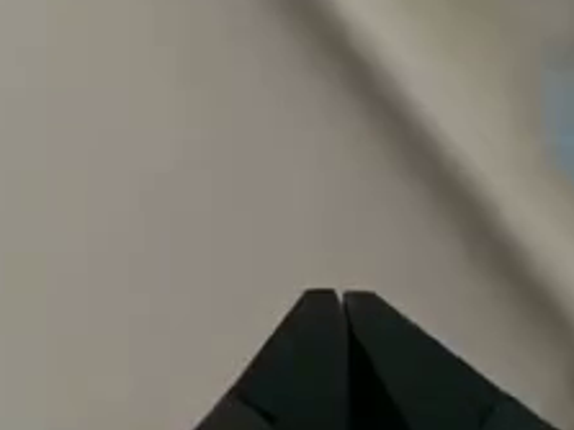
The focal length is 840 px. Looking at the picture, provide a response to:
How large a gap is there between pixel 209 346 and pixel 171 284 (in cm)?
2.5

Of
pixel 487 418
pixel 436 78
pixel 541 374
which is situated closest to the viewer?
pixel 487 418

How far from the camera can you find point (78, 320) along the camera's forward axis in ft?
0.95

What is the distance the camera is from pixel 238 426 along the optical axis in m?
0.07

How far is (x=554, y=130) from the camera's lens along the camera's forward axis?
0.832 ft

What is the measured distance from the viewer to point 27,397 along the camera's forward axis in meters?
0.29

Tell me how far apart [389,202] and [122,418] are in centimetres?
11.9

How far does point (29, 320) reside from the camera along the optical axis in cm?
29.0

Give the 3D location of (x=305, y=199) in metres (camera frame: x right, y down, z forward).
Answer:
(0.006, -0.006, 0.295)

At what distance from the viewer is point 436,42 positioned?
0.845 feet

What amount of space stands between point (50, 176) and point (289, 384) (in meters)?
0.24

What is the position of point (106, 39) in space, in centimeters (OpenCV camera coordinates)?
(-6.7, -6.4, 30.3)

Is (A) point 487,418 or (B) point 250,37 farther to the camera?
(B) point 250,37

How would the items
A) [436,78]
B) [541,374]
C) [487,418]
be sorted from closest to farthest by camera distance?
[487,418] → [436,78] → [541,374]

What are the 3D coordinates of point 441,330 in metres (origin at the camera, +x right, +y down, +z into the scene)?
(0.053, 0.039, 0.289)

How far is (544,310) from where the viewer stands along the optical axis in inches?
11.42

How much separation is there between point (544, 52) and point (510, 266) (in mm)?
76

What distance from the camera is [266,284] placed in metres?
0.29

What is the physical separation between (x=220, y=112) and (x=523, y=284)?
0.401 ft

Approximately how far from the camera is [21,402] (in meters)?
0.29

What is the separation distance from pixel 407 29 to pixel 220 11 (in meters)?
0.08

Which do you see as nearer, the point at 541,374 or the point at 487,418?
the point at 487,418
